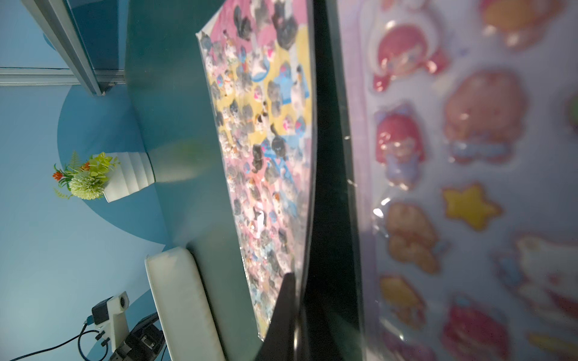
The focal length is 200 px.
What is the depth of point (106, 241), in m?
0.665
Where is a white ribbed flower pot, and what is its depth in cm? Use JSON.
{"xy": [128, 181], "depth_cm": 55.2}
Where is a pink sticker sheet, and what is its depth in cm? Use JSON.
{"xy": [265, 140], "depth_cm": 9.7}
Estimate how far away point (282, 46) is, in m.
0.075
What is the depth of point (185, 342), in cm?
31.3
